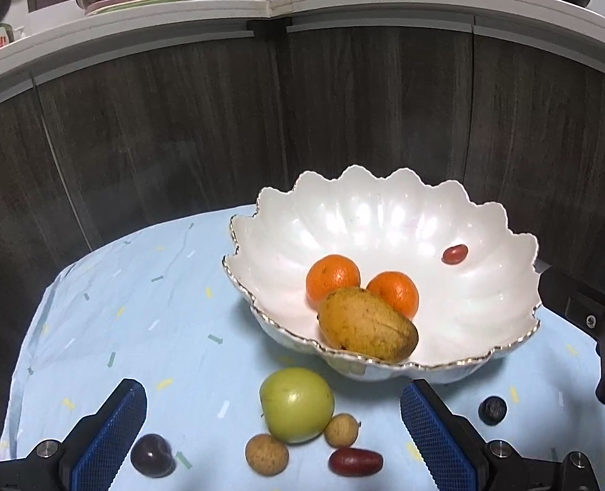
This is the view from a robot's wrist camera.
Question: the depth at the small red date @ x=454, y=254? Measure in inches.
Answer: 12.5 in

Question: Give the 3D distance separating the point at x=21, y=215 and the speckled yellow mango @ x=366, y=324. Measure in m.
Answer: 0.466 m

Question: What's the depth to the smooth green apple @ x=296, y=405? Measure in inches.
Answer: 6.7 in

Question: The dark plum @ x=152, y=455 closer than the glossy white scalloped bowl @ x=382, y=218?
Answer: yes

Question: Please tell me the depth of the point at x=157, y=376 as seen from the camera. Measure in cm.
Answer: 22.5 cm

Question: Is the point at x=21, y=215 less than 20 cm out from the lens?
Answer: no

